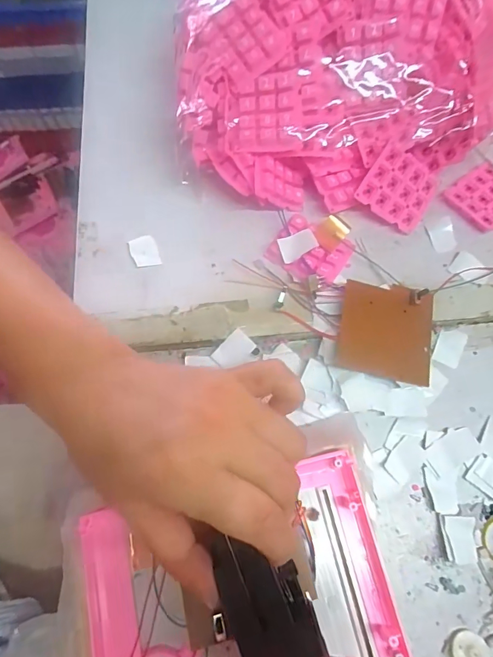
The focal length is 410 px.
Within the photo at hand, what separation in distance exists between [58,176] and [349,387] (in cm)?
103.5

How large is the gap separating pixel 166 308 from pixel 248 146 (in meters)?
0.135

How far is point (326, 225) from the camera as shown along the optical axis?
1.084 ft

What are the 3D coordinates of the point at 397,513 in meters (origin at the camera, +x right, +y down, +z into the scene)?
(0.103, 0.126, 0.281)

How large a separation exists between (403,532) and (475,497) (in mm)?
56

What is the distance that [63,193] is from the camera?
1069 mm

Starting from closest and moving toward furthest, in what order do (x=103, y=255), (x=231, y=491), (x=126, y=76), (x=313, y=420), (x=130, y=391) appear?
(x=231, y=491) → (x=130, y=391) → (x=313, y=420) → (x=103, y=255) → (x=126, y=76)

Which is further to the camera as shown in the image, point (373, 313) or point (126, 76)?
point (126, 76)

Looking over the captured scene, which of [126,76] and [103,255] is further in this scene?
[126,76]

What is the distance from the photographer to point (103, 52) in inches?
16.51

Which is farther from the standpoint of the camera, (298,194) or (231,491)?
(298,194)

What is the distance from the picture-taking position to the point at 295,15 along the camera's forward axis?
11.92 inches

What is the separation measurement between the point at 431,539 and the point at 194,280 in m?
0.248

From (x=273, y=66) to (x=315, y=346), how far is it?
21.0 centimetres

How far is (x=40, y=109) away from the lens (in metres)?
0.983

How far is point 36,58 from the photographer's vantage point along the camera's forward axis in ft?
2.892

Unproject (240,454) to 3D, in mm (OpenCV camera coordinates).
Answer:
(-3, 55, 181)

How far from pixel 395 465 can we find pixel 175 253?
0.230m

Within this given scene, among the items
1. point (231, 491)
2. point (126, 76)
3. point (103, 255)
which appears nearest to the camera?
point (231, 491)

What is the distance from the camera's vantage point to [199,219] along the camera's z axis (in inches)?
13.56

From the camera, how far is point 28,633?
228mm

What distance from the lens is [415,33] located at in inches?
12.07

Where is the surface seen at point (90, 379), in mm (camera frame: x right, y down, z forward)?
(-78, 25, 205)
